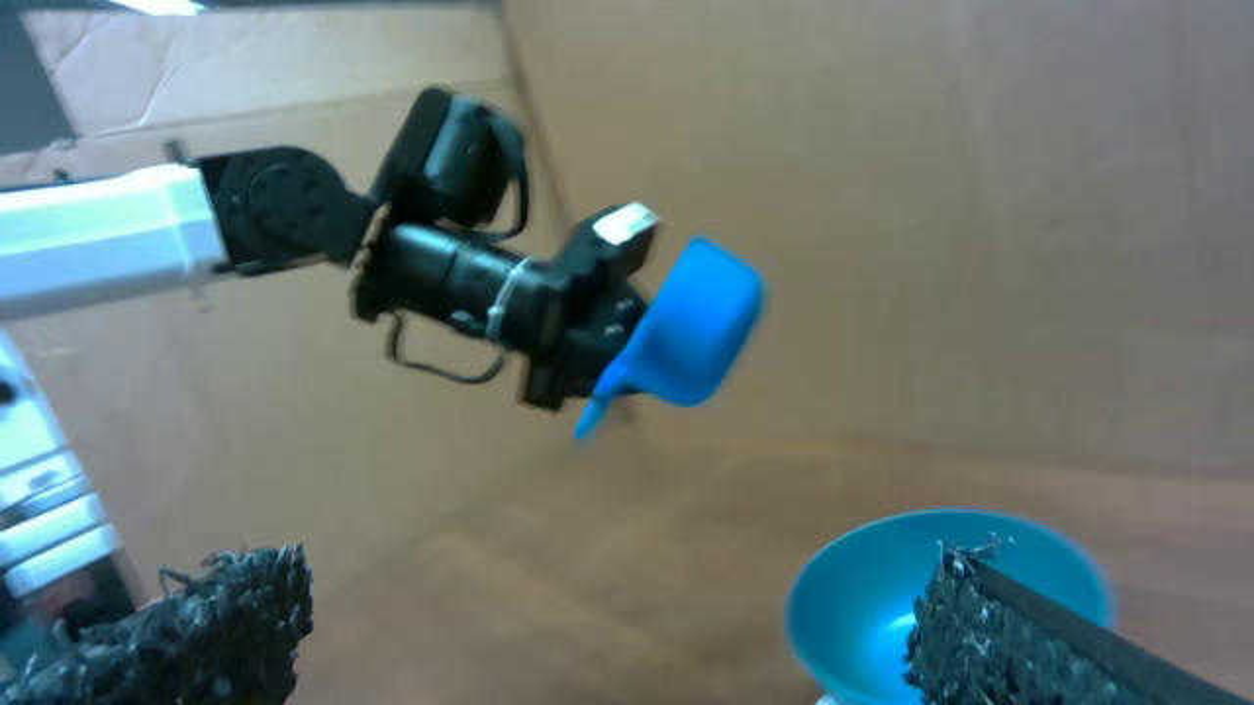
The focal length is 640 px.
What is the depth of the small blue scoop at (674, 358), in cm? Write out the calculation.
Physical size ≈ 4.7 cm
Opposite edges: (636, 333), (716, 386)
Size in the image = √((716 - 636)² + (386 - 333)²) = 96 px
Depth = focal length · physical size / size in the image = 640 · 4.7 / 96 = 31.3 cm
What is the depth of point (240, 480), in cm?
80.5
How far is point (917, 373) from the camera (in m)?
0.68
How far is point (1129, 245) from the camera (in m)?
0.50
